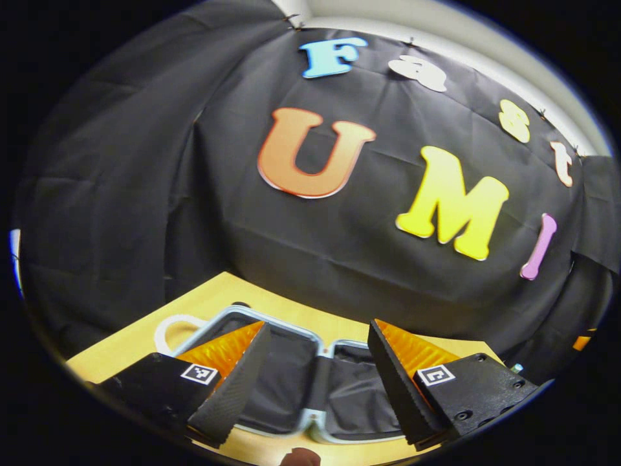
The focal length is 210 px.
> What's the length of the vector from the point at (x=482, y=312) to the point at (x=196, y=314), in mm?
875 mm.
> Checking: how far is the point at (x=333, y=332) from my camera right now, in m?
0.490 m.
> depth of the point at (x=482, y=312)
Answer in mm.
490 mm.
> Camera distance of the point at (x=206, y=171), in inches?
22.2 in.
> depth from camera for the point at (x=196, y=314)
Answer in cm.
37.2 cm.
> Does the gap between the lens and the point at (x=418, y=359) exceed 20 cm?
Nope.
